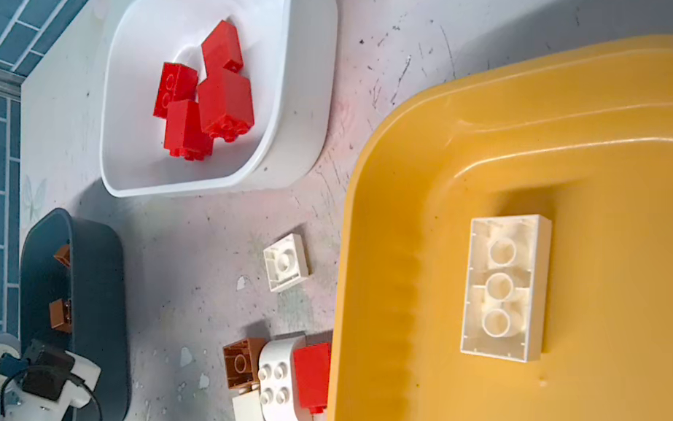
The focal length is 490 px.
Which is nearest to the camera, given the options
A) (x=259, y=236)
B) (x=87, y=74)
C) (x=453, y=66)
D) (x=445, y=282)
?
(x=445, y=282)

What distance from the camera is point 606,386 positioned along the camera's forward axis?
23.6 cm

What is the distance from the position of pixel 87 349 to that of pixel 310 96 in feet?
1.056

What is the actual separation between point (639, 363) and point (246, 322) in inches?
10.36

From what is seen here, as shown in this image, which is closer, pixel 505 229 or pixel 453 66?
pixel 505 229

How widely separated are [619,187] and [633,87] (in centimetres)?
4.6

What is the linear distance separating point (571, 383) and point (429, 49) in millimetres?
195

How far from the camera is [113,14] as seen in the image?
0.628 m

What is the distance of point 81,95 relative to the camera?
26.48 inches

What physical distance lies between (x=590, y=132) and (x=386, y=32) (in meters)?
0.149

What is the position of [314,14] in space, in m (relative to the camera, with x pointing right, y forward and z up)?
(-0.017, 0.345, 0.116)

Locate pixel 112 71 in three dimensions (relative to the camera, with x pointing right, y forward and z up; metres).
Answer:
(-0.213, 0.464, 0.121)

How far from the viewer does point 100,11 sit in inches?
25.83

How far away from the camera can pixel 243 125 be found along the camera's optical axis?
0.415 m

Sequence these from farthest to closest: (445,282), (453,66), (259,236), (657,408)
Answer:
(259,236) > (453,66) > (445,282) > (657,408)

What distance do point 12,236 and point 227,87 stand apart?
0.647 m

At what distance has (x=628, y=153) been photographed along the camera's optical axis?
0.821ft

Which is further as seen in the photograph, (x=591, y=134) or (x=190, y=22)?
(x=190, y=22)

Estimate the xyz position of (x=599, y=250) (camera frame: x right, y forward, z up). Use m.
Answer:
(0.120, 0.250, -0.020)

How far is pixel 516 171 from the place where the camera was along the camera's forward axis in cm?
27.9

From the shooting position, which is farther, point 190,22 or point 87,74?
point 87,74

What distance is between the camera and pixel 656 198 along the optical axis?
0.788 ft

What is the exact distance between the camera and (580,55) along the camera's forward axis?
211 millimetres
